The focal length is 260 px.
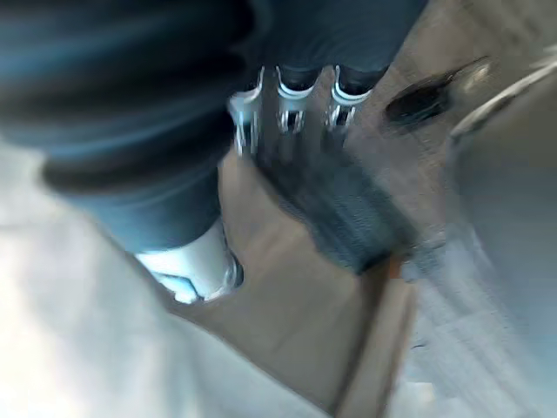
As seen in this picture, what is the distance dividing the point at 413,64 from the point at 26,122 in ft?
2.038

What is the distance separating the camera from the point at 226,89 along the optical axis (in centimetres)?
6.8

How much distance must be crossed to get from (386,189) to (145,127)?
627 millimetres

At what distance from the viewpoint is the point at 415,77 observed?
0.518 metres

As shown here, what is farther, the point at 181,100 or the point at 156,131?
the point at 156,131

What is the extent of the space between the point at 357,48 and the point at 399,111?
55.4cm

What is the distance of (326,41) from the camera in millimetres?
79

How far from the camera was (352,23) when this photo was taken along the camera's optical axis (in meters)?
0.076

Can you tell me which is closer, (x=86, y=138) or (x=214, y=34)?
(x=214, y=34)

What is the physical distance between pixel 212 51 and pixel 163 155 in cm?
4.8

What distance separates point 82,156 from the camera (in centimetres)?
8.8

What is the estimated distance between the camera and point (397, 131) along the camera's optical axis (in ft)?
1.874

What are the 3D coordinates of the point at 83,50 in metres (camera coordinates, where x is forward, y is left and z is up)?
(0.063, 0.046, 0.041)

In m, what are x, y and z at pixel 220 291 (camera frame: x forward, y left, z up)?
(0.210, 0.041, -0.058)

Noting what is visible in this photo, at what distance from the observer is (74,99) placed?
0.236 ft

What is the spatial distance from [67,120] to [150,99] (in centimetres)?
2.6

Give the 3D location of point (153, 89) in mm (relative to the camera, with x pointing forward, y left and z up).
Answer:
(66, 29, 32)

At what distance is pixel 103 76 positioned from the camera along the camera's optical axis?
2.79 inches

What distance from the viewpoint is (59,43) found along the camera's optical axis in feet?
0.198

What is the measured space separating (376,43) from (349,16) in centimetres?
1.3
